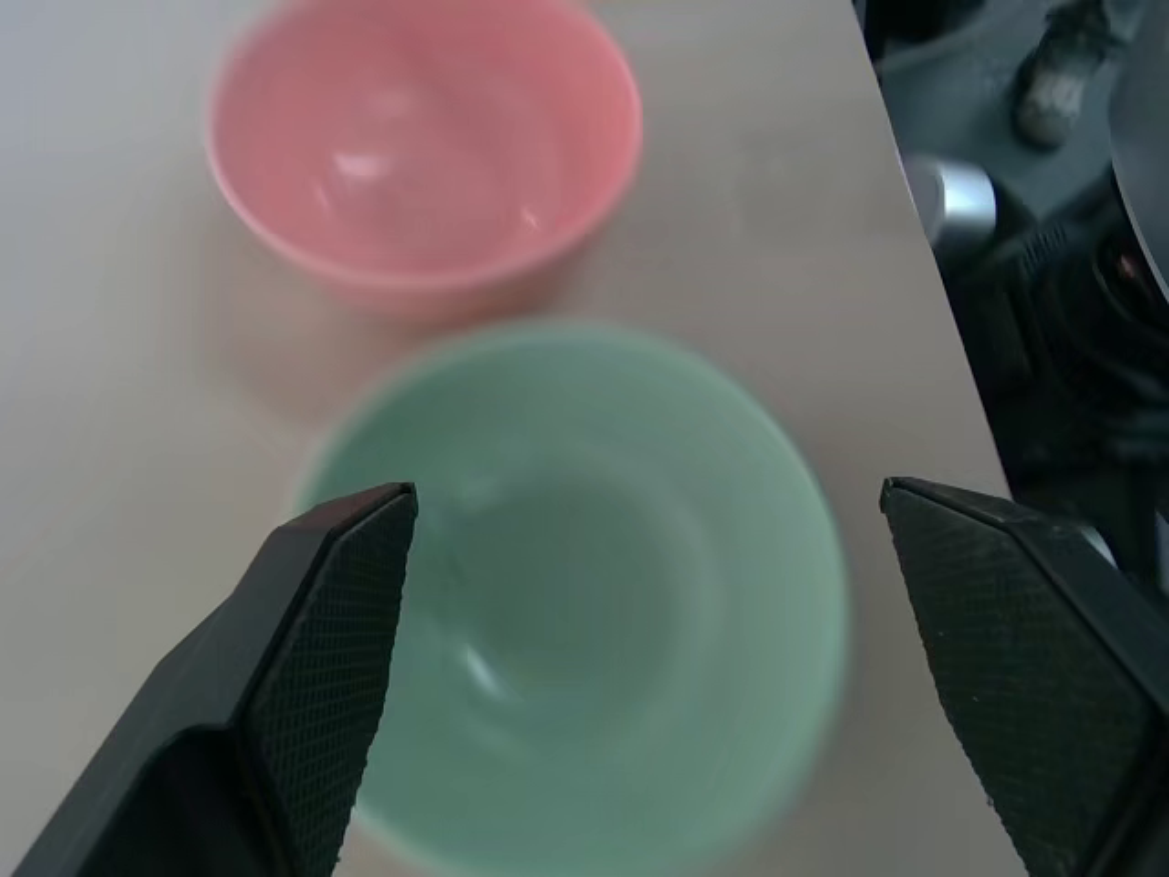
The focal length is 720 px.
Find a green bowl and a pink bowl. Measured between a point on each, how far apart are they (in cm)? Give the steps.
Green bowl: at (623, 647), depth ≈ 20.7 cm
Pink bowl: at (424, 150), depth ≈ 26.9 cm
Gap across the image ≈ 18.3 cm
Depth gap = 26.9 - 20.7 = 6.2 cm
Straight-line distance = √(gap across the image² + depth gap²) = √(18.3² + 6.2²) = 19.3 cm
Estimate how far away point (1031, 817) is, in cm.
7.1
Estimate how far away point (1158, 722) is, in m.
0.056
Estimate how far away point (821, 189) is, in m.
0.287
